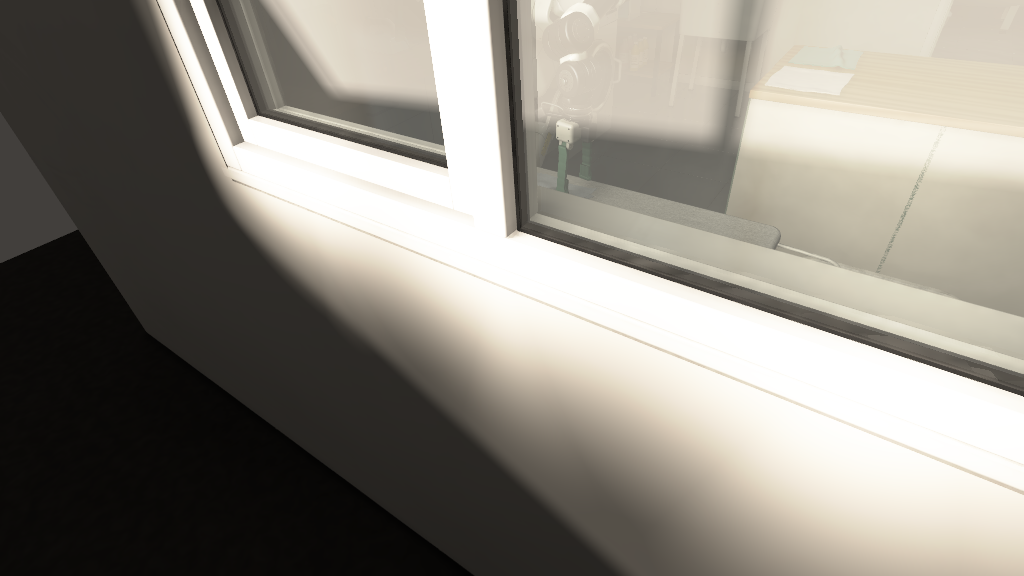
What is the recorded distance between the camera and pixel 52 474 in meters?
1.843

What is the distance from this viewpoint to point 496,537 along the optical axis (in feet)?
4.011

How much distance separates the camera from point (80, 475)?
183.2 cm

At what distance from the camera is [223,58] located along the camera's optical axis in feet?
2.745

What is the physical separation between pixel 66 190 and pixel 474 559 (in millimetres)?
1817

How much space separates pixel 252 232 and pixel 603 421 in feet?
2.632

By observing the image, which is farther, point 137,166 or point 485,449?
point 137,166

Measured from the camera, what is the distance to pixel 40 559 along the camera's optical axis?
160.8 centimetres

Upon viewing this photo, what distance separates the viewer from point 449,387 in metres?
0.952

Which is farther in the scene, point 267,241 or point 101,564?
point 101,564

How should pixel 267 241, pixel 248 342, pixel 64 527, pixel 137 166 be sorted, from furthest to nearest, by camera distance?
1. pixel 64 527
2. pixel 248 342
3. pixel 137 166
4. pixel 267 241

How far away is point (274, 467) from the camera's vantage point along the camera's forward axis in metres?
1.811

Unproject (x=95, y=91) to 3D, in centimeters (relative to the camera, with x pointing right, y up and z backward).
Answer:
(-91.5, 43.2, -117.4)

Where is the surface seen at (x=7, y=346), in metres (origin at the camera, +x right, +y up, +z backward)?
(-2.256, -0.262, -2.388)

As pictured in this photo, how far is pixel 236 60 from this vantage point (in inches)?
33.48

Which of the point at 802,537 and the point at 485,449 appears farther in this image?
the point at 485,449

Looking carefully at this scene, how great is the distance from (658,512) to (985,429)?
43.9 centimetres

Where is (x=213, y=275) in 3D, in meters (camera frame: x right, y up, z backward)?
(-0.778, 0.033, -1.391)

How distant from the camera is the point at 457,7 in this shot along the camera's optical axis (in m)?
0.511

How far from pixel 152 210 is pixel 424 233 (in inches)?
41.44

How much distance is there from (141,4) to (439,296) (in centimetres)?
67.3

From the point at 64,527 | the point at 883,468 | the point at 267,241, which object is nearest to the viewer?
the point at 883,468

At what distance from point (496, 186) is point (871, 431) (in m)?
0.447
